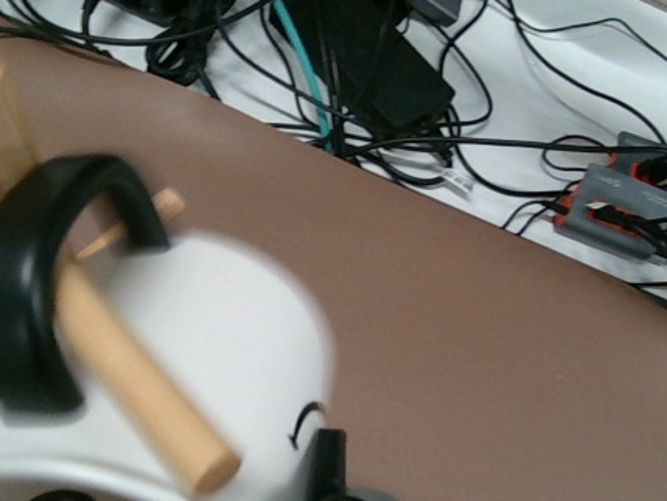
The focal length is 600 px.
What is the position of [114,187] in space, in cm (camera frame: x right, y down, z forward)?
(-4.8, -1.4, 13.2)

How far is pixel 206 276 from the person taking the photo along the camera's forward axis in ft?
0.494

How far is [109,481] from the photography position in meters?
0.105

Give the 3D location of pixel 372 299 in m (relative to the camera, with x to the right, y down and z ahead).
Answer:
(0.031, 0.040, 0.486)

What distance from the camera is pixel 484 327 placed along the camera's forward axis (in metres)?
0.499

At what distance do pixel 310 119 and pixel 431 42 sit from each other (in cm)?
17.6

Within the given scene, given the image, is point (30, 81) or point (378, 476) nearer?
point (378, 476)

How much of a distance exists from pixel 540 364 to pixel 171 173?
341 millimetres

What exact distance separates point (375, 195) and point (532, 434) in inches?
9.23

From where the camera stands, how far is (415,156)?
0.562 meters

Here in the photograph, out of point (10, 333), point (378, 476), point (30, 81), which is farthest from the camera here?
point (30, 81)

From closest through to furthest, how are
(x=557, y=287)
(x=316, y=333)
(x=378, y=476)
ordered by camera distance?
1. (x=316, y=333)
2. (x=378, y=476)
3. (x=557, y=287)

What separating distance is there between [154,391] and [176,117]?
1.460 feet

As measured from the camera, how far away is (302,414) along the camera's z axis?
143 mm

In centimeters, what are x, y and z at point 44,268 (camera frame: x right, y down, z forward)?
(-5.0, 0.3, 10.4)

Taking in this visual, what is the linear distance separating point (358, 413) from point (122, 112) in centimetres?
30.9

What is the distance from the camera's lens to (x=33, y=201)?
111 mm

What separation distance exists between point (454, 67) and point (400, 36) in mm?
83

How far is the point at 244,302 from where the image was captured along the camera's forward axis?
0.492 ft

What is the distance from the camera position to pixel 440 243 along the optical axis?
524 millimetres

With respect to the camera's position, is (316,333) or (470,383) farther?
(470,383)

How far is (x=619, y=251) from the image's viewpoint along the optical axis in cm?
56.5

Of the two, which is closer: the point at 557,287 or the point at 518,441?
the point at 518,441
